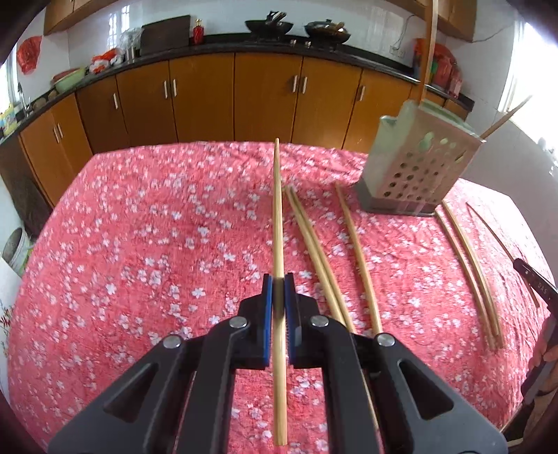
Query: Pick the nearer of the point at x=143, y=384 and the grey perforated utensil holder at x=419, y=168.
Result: point at x=143, y=384
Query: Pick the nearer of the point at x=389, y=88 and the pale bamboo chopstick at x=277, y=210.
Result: pale bamboo chopstick at x=277, y=210
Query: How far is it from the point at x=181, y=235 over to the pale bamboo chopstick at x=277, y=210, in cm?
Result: 10.3
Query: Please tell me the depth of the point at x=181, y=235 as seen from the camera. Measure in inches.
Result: 7.8
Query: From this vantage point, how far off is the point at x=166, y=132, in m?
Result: 1.166
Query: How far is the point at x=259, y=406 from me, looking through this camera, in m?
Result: 0.111
